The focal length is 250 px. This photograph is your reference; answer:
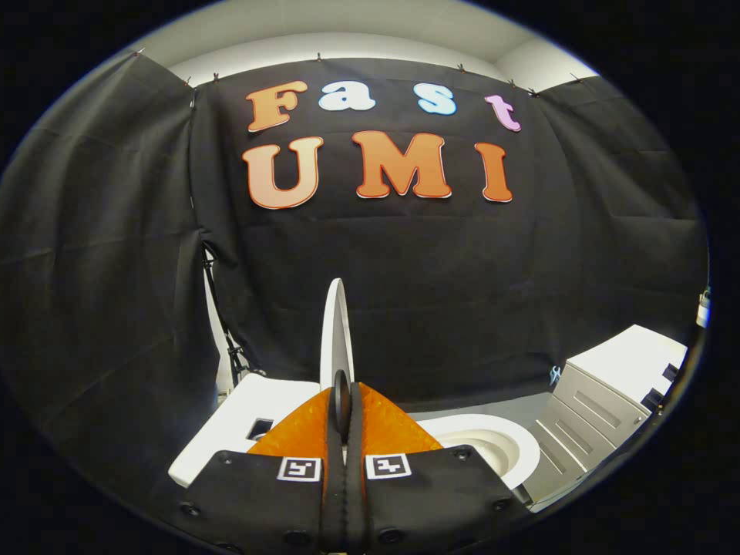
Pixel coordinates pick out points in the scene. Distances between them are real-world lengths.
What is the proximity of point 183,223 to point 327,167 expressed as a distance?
2.369ft

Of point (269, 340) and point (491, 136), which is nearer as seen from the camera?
point (491, 136)

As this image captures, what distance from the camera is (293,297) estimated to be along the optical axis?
1.137m

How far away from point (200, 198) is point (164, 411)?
3.819ft

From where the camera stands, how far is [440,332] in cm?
119.2

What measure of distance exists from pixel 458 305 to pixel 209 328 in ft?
4.290

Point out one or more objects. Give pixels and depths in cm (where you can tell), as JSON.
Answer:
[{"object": "lid", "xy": [335, 331]}, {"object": "white tank", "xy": [244, 416], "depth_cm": 39.8}, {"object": "pale grey cabinet", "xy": [603, 401]}, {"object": "white seat", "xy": [499, 447]}, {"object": "black cloth wall", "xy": [98, 308]}]

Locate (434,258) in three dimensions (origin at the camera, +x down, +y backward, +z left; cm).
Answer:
(-9.6, -108.2, -28.8)

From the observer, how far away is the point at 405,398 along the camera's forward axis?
4.344 feet

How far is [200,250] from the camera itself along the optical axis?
102.5 centimetres

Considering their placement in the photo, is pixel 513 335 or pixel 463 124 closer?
pixel 463 124

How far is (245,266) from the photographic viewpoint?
1.148 meters

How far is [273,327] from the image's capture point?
122.7 cm

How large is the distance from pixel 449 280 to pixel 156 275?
1.287m

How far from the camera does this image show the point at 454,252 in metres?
1.076

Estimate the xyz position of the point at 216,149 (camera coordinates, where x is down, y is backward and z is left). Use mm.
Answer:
(-725, -867, 713)

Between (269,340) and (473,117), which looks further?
(269,340)

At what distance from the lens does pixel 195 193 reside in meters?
0.897
